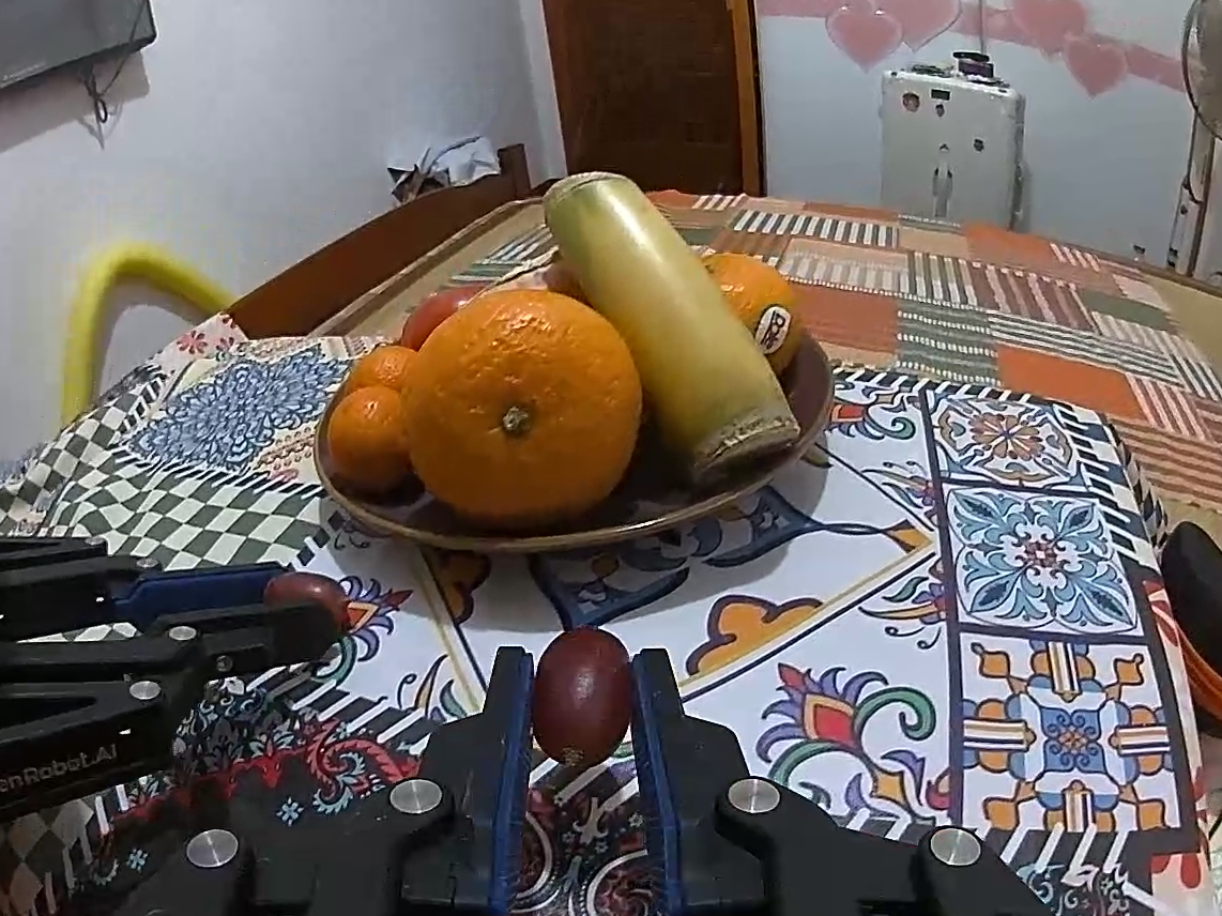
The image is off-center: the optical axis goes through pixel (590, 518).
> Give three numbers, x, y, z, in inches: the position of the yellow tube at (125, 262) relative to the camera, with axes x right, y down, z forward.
(-36.3, -20.2, 42.0)
